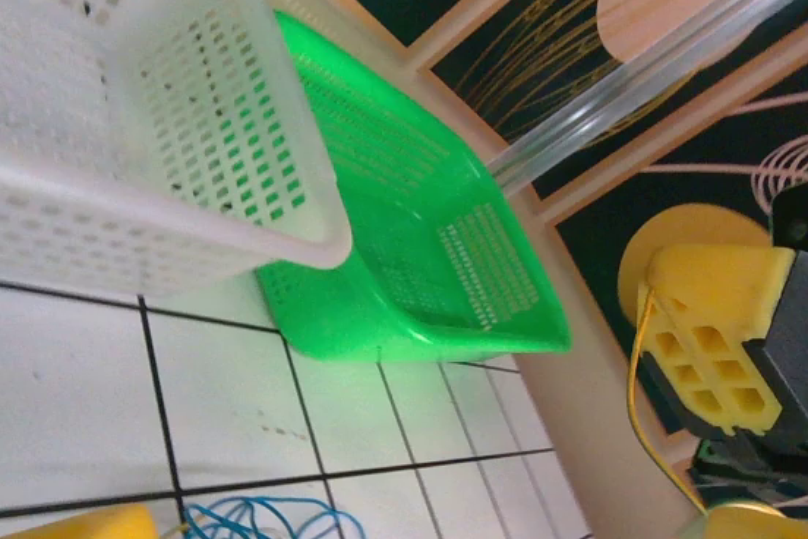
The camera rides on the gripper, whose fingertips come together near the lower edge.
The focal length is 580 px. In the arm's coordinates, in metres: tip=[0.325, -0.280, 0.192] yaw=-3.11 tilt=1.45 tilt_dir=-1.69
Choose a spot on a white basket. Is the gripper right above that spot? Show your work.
White basket: pixel (139, 153)
Where the gripper would land: below the picture
Error right in the picture ≈ -0.074 m
Error up in the picture ≈ 0.285 m
Picture right, in the arm's axes = (cos(yaw), sin(yaw)) = (cos(-3.11), sin(-3.11)) = (-1.000, -0.032)
Picture up, in the arm's axes = (-sin(yaw), cos(yaw)) = (0.032, -1.000)
Move = error right × picture right + error up × picture up = -0.074 × (-1.000, -0.032) + 0.285 × (0.032, -1.000) = (0.083, -0.283) m
New position = tip + move = (0.325, -0.280) + (0.083, -0.283) = (0.408, -0.563) m
Distance to move = √(0.083² + (-0.283)²) = 0.295 m
Lined up (within 0.02 m)? 0.295 ≥ 0.02, so no
